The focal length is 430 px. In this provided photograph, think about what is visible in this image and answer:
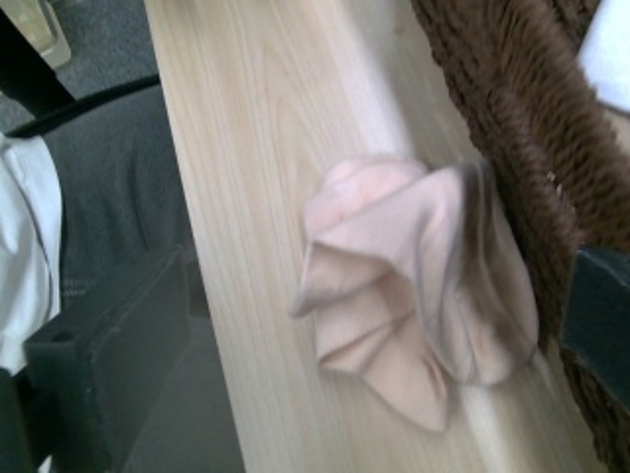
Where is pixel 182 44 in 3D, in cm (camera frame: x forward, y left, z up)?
(28.3, 8.6, 12.6)

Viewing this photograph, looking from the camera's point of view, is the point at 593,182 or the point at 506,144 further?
the point at 506,144

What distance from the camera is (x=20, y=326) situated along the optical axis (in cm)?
28.8

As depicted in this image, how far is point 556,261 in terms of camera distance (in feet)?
0.526

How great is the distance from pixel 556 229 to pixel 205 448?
9.71 inches

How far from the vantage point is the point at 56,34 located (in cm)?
112.5

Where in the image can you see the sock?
[412,286]

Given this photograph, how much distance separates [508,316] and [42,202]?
337 millimetres

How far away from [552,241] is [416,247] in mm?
50

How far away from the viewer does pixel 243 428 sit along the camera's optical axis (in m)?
0.212

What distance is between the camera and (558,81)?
110mm

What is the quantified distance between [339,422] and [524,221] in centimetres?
12.7

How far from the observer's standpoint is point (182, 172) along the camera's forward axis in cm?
25.7

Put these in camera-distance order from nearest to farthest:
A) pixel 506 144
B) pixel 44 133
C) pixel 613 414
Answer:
pixel 613 414 → pixel 506 144 → pixel 44 133

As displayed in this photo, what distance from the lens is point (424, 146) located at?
228 mm

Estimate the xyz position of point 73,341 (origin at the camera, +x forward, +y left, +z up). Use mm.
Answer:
(62, 34, -15)

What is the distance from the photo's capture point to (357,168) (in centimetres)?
23.0

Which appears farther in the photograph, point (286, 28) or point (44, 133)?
point (44, 133)
